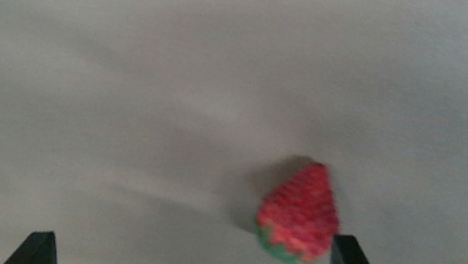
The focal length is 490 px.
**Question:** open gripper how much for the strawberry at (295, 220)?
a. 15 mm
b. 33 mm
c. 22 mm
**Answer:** b. 33 mm

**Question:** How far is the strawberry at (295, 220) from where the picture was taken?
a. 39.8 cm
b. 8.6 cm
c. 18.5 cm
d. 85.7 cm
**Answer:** c. 18.5 cm

